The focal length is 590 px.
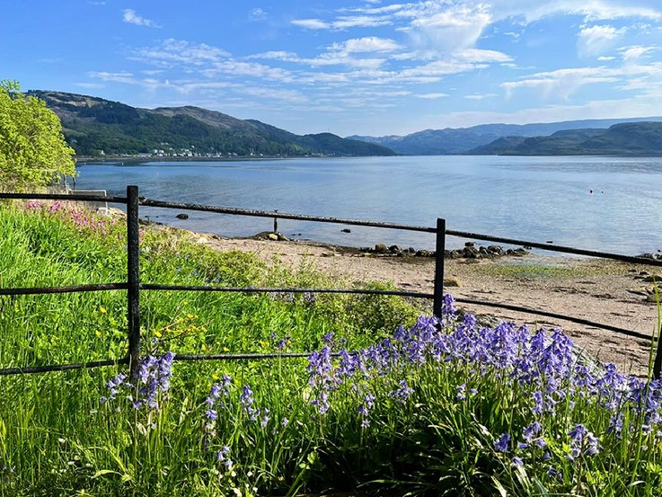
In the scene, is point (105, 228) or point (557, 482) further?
point (105, 228)

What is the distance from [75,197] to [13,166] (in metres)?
19.6

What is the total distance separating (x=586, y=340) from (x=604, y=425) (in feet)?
41.7

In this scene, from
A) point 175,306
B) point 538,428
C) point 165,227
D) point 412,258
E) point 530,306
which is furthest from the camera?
point 412,258

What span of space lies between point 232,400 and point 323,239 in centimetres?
3372

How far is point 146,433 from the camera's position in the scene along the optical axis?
2846 millimetres

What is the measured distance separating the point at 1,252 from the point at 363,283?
27.8ft

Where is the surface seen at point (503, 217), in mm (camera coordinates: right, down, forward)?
(15992, -2915, 54406)

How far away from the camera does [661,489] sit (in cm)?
251

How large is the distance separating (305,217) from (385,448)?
220 centimetres

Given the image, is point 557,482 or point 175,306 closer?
point 557,482

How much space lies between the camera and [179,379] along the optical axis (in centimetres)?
469

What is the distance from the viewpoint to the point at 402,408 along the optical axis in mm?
3309

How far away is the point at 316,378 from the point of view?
3.40m

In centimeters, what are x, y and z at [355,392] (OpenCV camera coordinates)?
(15, 87, 355)

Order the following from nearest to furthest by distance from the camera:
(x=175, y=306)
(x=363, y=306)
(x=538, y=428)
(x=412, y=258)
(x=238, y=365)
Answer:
(x=538, y=428)
(x=238, y=365)
(x=175, y=306)
(x=363, y=306)
(x=412, y=258)

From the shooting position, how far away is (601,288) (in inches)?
950

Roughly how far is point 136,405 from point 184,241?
29.6 ft

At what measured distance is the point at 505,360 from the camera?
3104 mm

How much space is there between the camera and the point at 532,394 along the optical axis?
2906 mm

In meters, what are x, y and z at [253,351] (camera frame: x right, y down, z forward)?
(-0.81, 1.08, 6.13)

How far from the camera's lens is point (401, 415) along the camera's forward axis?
3.28 m

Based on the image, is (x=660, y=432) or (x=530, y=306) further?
(x=530, y=306)
